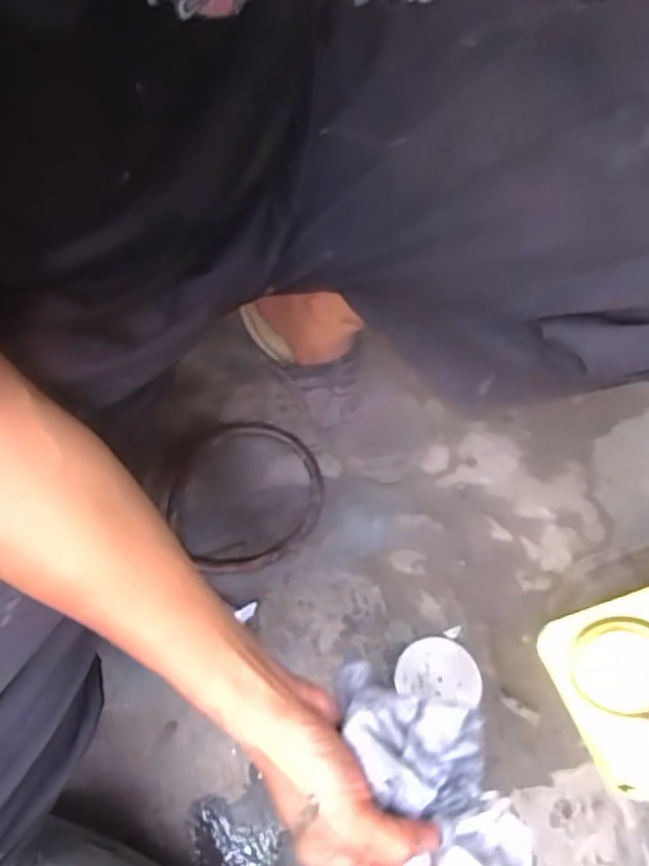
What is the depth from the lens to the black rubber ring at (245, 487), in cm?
71.0
